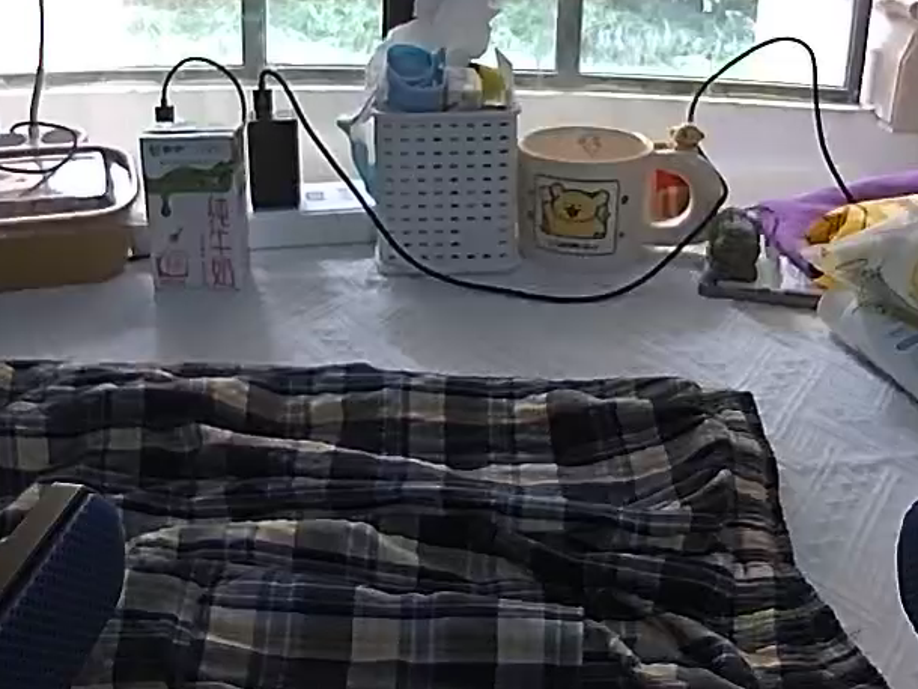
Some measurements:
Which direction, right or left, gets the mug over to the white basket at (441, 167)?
left

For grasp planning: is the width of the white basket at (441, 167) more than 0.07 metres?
yes

